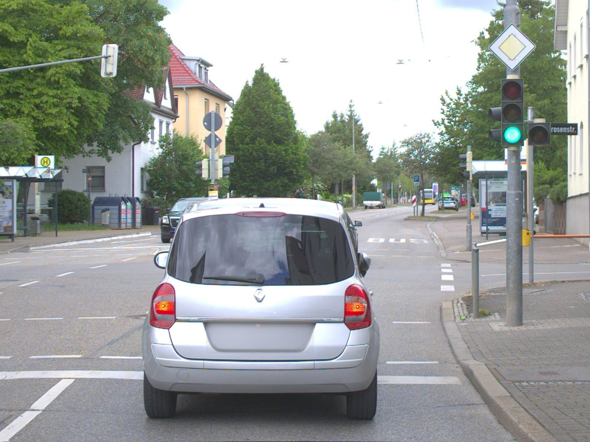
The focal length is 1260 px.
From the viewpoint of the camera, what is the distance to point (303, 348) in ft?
26.9

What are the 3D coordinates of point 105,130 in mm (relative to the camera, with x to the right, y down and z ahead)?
(-9045, -4311, 60235)

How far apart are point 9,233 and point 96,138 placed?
14401 millimetres

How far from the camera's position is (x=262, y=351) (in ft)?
27.4

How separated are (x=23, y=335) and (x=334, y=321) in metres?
7.34

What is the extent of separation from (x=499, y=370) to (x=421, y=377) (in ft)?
2.30

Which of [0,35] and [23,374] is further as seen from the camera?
[0,35]

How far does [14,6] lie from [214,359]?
50.4 m

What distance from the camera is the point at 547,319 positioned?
1608 centimetres

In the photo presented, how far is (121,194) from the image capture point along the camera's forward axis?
238ft

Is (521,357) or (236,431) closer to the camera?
(236,431)

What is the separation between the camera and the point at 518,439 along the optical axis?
27.1ft

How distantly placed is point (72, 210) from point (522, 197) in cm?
2702

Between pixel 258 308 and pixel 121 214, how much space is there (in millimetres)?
55527

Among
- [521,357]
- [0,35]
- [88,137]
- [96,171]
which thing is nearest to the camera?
[521,357]

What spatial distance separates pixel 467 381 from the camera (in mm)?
11111

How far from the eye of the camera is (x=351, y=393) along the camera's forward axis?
26.9 ft

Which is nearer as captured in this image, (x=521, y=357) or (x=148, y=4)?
(x=521, y=357)

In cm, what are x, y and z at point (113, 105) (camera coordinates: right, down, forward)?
(-850, -534, 5894)

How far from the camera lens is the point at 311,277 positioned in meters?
8.40

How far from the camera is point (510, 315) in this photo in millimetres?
16696

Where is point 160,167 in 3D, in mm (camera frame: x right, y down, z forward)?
(-8069, -3213, 75855)

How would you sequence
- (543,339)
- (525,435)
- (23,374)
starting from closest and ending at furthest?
(525,435) → (23,374) → (543,339)
